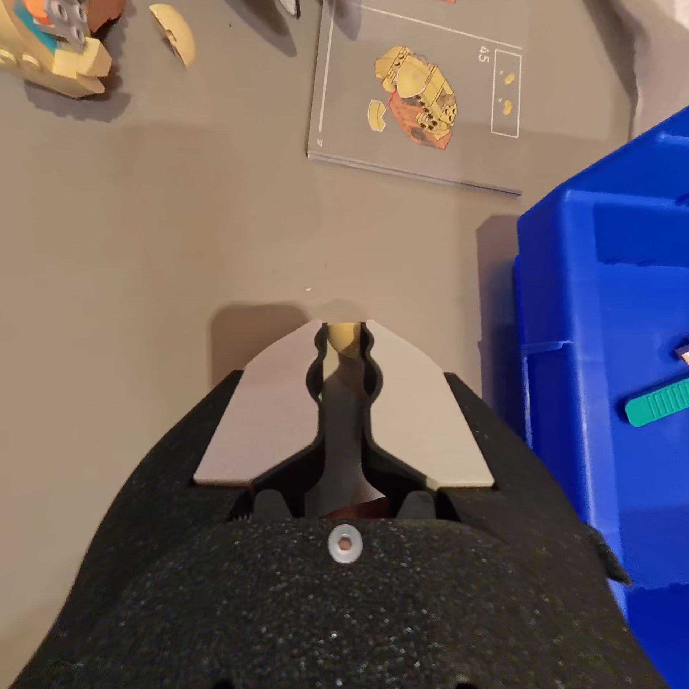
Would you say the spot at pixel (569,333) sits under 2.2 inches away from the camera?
No.
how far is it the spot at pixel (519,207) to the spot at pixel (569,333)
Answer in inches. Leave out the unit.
3.9
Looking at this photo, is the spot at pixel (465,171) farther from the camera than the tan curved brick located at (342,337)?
Yes.
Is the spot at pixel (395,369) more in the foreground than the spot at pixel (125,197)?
Yes.
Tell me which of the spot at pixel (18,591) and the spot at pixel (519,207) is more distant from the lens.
spot at pixel (519,207)
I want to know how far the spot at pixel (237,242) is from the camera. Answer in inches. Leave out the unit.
5.8
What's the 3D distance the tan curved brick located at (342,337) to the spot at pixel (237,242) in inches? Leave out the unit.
2.9
